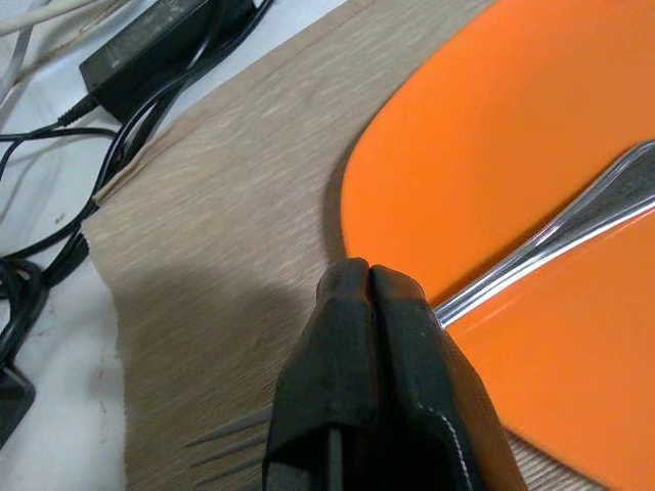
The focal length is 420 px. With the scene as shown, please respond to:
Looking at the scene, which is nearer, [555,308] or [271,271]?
[555,308]

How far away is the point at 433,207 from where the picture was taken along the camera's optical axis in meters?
0.158

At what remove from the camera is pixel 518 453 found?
117mm

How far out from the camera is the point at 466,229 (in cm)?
15.0

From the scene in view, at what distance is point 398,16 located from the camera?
0.232m

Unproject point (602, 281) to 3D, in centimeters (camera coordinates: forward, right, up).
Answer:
(12.7, 8.3, -1.0)

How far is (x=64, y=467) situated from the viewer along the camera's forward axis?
0.603 ft

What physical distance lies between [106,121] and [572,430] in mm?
332

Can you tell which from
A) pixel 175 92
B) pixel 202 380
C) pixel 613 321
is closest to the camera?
pixel 613 321

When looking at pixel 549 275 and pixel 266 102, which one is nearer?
pixel 549 275

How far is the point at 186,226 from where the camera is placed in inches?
8.53

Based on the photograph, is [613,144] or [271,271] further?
[271,271]

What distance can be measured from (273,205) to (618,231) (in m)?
0.140

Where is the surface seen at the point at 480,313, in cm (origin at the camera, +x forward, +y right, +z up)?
(13.4, 4.8, -2.1)

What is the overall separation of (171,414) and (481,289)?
5.13 inches

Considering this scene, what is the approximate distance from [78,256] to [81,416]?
98 mm

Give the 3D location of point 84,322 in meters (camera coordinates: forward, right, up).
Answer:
(0.223, -0.135, -0.040)

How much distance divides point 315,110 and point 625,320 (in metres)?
0.168

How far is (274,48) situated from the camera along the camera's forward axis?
267 millimetres

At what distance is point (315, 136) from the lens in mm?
212

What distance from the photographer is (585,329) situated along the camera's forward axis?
0.122m

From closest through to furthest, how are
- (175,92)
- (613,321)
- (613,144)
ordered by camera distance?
(613,321) < (613,144) < (175,92)

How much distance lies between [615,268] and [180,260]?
0.597 feet
